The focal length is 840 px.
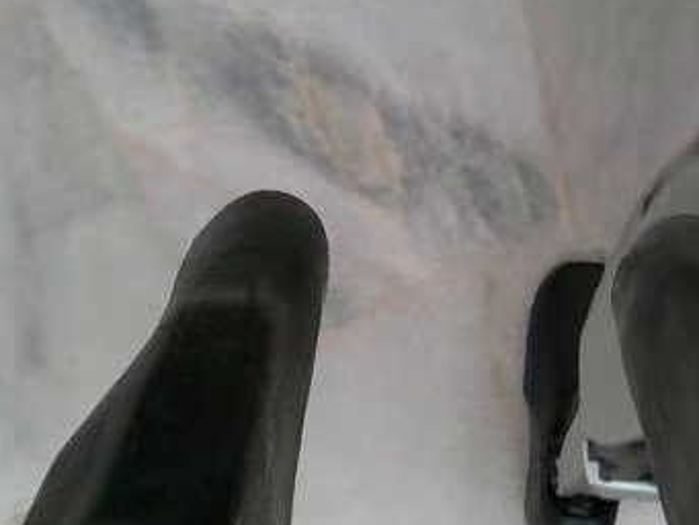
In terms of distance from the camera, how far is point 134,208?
589 millimetres

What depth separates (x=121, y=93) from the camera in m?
0.590

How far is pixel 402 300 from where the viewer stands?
569 mm

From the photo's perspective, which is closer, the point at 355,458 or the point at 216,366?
the point at 216,366

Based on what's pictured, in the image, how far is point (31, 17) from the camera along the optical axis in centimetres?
59.8

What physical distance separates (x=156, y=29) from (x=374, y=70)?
158 mm

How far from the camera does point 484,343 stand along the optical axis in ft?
1.848

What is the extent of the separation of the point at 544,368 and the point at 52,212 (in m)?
0.359

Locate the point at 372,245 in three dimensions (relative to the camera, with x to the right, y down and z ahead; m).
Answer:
(0.016, -0.013, 0.571)

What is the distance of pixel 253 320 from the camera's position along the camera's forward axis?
0.074m

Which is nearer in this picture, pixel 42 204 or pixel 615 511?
pixel 615 511

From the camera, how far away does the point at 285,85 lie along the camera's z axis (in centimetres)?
57.8

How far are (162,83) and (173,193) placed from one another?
0.079 m

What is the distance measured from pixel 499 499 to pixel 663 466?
0.497m

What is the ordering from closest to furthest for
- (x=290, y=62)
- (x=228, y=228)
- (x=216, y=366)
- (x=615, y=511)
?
(x=216, y=366) < (x=228, y=228) < (x=615, y=511) < (x=290, y=62)

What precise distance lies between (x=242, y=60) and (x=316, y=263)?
508mm

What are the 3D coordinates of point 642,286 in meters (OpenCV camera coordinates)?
(0.034, 0.003, 0.094)

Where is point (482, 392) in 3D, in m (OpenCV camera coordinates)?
(0.091, 0.088, 0.563)

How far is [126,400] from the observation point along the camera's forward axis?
0.219 ft

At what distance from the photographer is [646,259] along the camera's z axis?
95mm

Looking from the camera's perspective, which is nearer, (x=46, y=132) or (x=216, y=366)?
(x=216, y=366)

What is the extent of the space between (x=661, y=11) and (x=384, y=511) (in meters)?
0.396

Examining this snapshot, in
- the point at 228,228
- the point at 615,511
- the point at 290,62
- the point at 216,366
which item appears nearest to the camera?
the point at 216,366
